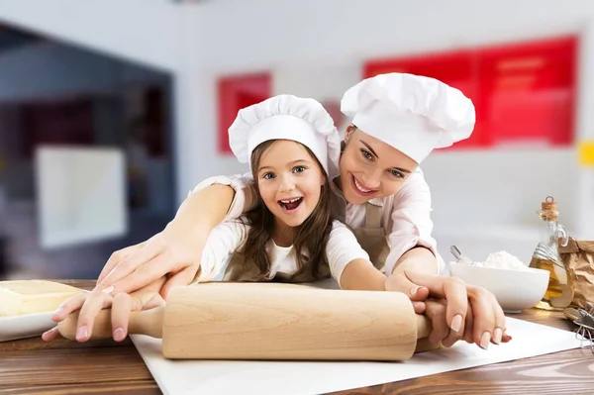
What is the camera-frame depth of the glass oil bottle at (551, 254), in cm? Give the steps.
Edges: (547, 196), (556, 309)
Actual size parallel to the image plane ≈ 16.1 cm
Size in pixels = √((556 - 547)² + (309 - 196)²) = 113 px
Focal length ≈ 470 px
Distance from the camera = focal length · actual size / size in pixels = 470 · 16.1 / 113 = 67.0 cm
